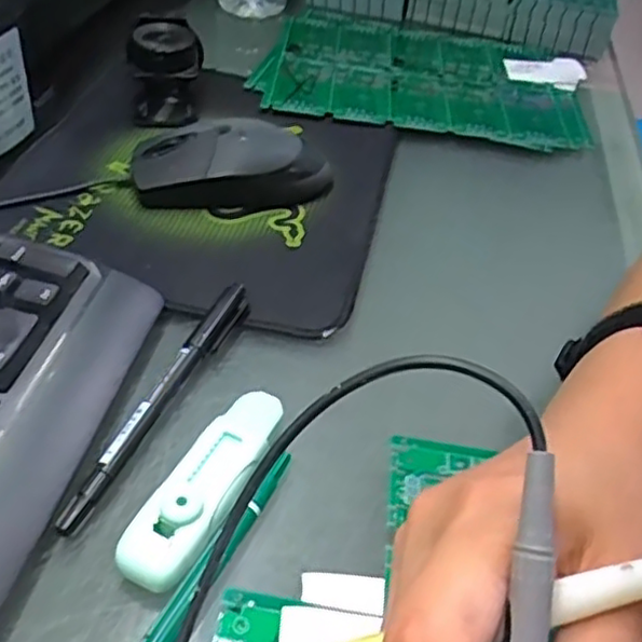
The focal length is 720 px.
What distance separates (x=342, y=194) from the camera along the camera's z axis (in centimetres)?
43.1

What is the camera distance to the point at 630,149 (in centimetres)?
50.6

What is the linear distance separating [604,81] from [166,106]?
0.36 meters

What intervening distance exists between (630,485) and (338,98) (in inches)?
14.45

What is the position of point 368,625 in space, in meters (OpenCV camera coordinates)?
(0.016, 0.100, 0.239)

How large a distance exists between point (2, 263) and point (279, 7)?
42.1 cm

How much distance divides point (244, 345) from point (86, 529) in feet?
0.36

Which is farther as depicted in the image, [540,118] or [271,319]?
[540,118]

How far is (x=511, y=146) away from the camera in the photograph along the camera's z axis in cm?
49.4

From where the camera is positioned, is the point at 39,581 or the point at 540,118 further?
the point at 540,118

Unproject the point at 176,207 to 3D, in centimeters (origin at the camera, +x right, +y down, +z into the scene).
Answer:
(-8.1, -6.3, 40.6)

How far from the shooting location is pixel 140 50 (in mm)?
435

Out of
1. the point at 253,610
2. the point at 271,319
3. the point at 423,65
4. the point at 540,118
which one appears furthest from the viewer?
the point at 423,65

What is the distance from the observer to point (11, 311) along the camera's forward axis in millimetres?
294

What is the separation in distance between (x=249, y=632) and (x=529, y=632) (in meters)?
0.10

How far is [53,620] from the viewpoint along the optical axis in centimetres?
23.9

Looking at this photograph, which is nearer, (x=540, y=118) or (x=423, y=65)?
(x=540, y=118)

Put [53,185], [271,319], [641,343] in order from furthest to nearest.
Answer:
[53,185] → [271,319] → [641,343]

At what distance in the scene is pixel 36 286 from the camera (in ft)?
1.01

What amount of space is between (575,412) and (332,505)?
0.326 feet

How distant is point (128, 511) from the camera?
0.887ft

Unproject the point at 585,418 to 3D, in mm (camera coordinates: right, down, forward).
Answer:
(85, 31, 232)

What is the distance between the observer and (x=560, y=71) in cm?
57.2
